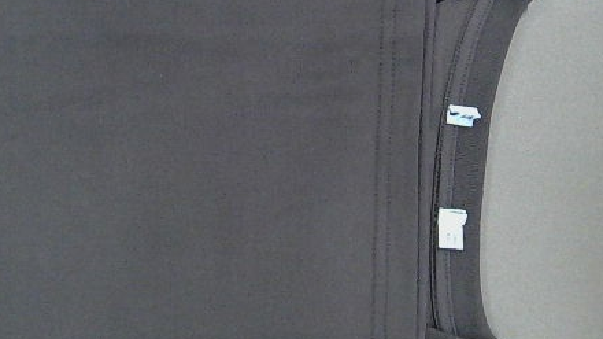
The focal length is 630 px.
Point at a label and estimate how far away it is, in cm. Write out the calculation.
Pixel: (452, 218)
Edges: (452, 209), (452, 249)
Span in pixels = 249 - 209 = 40 px
Physical span ≈ 1.9 cm
Depth = focal length * physical span / span in pixels = 630 * 1.9 / 40 = 29.9 cm
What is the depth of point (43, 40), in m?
0.33
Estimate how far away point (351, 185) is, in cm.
30.6
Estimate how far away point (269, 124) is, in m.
0.31
